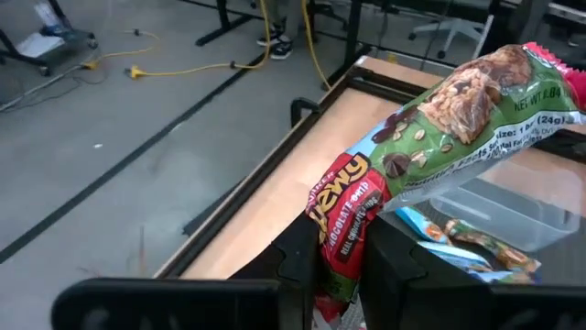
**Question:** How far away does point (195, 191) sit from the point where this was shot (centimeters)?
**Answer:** about 157.9 centimeters

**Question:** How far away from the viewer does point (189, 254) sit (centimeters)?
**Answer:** about 47.2 centimeters

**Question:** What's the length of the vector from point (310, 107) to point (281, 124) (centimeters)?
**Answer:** about 126.6 centimeters

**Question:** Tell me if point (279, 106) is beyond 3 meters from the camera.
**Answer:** no

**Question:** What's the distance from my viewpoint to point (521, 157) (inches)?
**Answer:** about 24.6 inches

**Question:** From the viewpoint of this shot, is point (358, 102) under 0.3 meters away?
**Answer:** no

